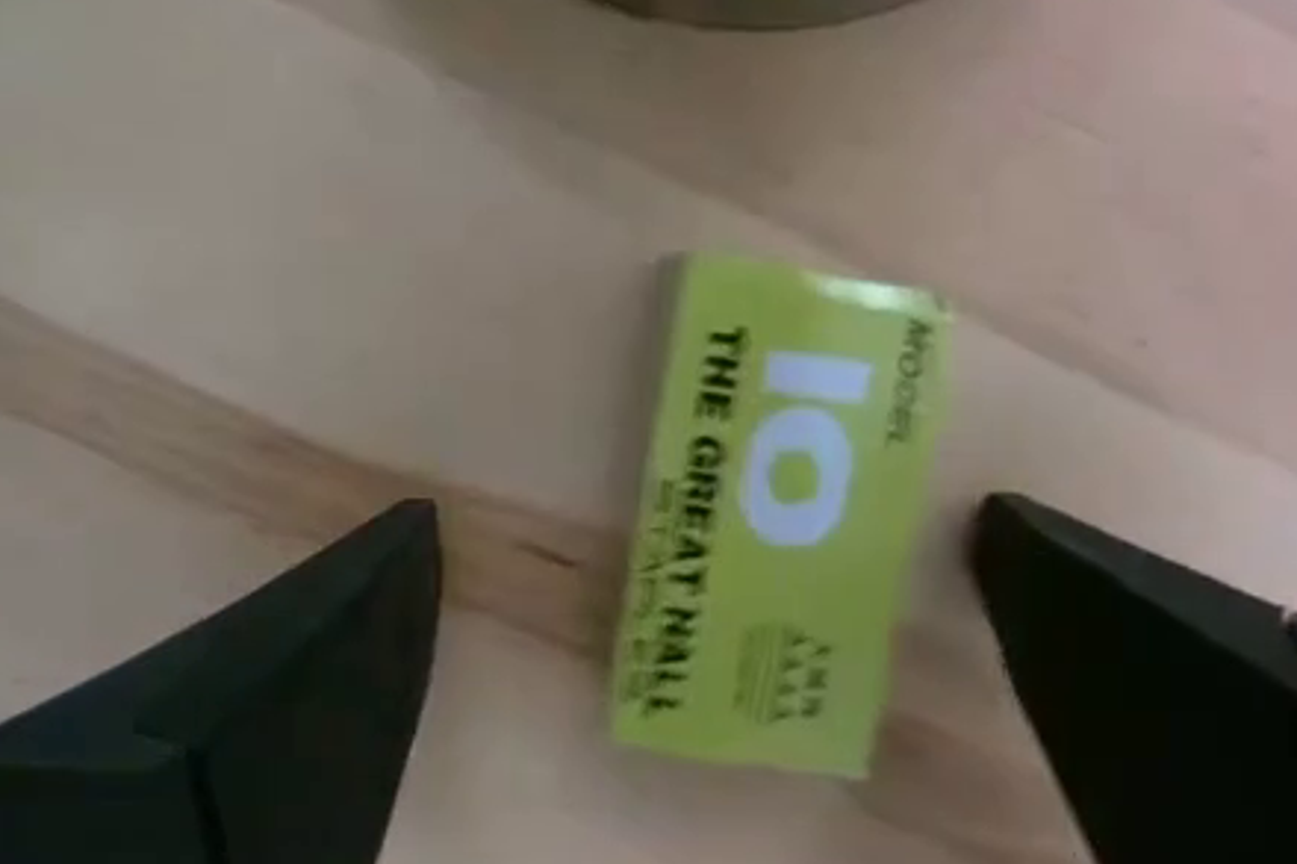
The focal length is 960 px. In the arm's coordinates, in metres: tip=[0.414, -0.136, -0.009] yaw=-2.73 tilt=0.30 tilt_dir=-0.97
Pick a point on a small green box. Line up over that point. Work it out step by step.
Small green box: pixel (785, 526)
Going straight down, the gripper lands at: (739, 553)
Offset right in the picture: about 0.005 m
Offset up in the picture: about 0.006 m
Picture right, in the arm's axes = (cos(yaw), sin(yaw)) = (cos(-2.73), sin(-2.73)) = (-0.916, -0.400)
Picture up, in the arm's axes = (-sin(yaw), cos(yaw)) = (0.400, -0.916)
Move = offset right * picture right + offset up * picture up = 0.005 * (-0.916, -0.400) + 0.006 * (0.400, -0.916) = (-0.002, -0.007) m
Goal = tip + move = (0.414, -0.136) + (-0.002, -0.007) = (0.412, -0.143) m
Length of the move = sqrt((-0.002)^2 + (-0.007)^2) = 0.007 m
Lined up before moving (within 0.02 m)? 0.007 < 0.02, so yes
